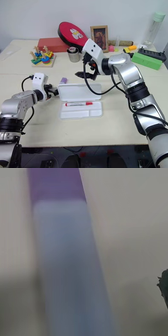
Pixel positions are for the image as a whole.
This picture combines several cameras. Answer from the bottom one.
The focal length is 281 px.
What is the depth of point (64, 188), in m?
0.14
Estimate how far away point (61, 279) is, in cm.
11.5
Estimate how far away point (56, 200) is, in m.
0.14
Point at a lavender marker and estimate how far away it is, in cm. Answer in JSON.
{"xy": [70, 278], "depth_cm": 11.6}
